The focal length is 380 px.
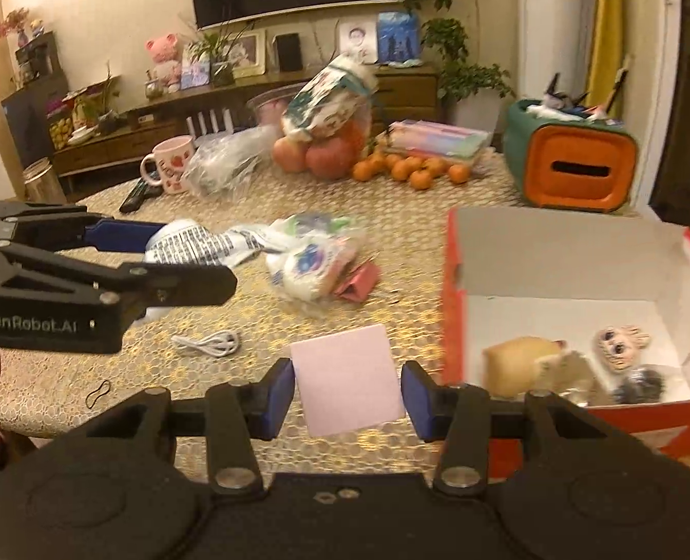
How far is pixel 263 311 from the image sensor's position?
16.31 inches

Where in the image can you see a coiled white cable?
(209, 341)

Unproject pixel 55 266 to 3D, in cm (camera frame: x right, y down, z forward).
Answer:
(-9.2, -0.4, 9.6)

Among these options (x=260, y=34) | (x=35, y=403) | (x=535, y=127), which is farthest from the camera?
(x=260, y=34)

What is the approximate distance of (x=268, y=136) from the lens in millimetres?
682

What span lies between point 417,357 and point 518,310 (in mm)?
125

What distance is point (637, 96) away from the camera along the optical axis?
3.540ft

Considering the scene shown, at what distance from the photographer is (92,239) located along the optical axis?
165mm

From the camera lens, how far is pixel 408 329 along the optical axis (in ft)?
1.229

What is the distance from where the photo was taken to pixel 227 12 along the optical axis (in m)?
1.624

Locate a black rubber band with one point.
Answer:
(100, 393)

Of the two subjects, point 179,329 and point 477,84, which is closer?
point 179,329

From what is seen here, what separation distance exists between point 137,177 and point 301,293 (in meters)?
2.159

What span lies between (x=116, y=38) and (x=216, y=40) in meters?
0.800

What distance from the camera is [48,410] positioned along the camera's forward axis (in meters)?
0.316

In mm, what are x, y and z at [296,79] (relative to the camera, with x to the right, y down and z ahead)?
(-232, -948, 1627)

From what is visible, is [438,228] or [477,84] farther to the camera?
[477,84]

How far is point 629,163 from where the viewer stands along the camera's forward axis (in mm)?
427

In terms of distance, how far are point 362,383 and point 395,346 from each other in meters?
0.234

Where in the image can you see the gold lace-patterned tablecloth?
[409,246]
